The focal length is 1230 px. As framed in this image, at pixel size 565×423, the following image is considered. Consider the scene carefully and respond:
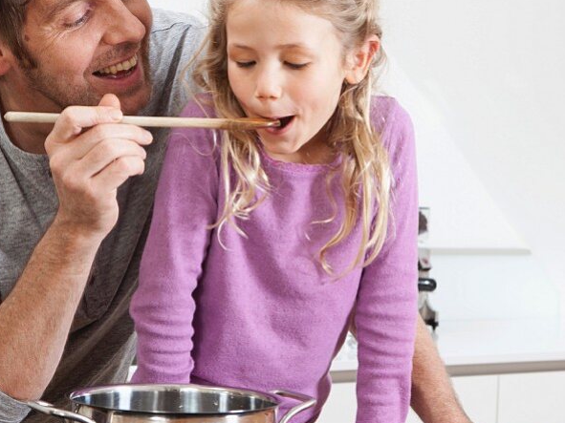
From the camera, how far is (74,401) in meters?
0.95

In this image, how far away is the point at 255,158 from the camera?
4.22 ft

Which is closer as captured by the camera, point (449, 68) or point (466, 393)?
point (466, 393)

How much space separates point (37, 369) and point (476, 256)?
239 centimetres

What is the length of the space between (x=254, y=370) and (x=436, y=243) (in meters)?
2.14

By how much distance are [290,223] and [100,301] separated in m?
0.28

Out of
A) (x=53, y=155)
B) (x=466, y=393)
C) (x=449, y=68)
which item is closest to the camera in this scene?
(x=53, y=155)

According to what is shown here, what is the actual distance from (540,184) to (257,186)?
2.14m

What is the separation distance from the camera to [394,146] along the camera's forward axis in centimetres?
136

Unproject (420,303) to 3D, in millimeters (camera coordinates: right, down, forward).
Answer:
(331, 221, 2951)

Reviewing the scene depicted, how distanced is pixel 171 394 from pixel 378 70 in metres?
0.55

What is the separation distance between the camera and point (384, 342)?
1.29 m

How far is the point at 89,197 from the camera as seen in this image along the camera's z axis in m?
1.14

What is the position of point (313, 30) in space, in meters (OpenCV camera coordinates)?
(0.03, -0.19, 1.26)

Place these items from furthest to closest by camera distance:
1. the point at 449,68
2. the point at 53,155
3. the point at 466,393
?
the point at 449,68 > the point at 466,393 > the point at 53,155

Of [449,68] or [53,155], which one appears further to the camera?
[449,68]

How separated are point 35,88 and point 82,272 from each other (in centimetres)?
30

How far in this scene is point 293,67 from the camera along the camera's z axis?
1261 millimetres

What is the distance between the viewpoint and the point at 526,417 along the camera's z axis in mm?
2738

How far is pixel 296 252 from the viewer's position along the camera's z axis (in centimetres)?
129

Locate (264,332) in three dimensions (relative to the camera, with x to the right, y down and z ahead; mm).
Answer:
(-19, 127, 1281)

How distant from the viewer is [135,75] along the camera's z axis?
1388mm
